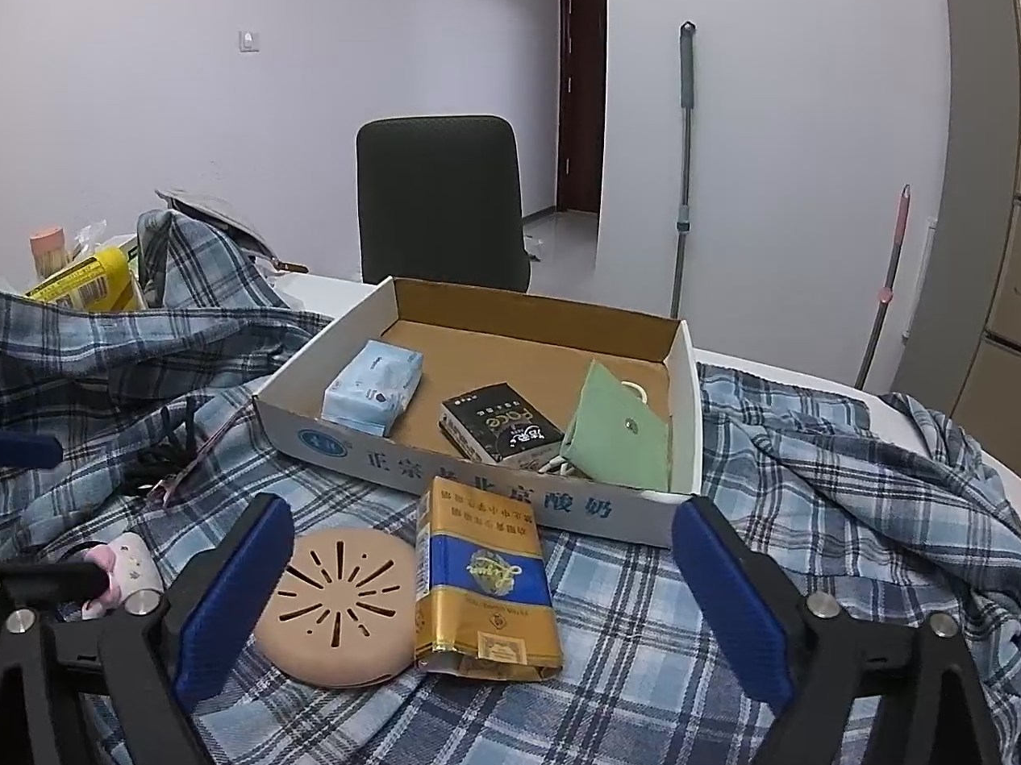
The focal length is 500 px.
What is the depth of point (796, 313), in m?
1.141
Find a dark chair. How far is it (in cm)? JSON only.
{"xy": [440, 201], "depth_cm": 104.5}
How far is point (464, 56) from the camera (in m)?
2.568
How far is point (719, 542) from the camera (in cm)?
8.8
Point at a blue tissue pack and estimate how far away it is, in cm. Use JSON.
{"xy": [371, 393], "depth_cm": 28.8}
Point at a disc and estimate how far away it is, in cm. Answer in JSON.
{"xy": [339, 608], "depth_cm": 17.9}
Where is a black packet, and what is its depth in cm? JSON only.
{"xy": [500, 433], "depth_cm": 26.8}
